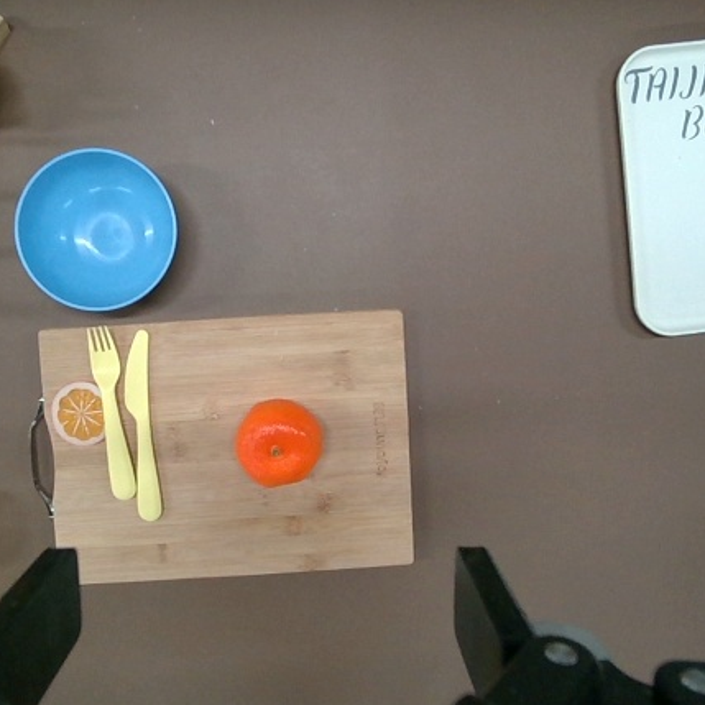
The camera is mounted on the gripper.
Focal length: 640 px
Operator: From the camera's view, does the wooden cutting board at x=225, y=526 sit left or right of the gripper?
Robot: left
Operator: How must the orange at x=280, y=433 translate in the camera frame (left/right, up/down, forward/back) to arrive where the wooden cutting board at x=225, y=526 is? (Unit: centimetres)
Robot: 5.3 cm left, then 9.7 cm down, then 6.2 cm forward
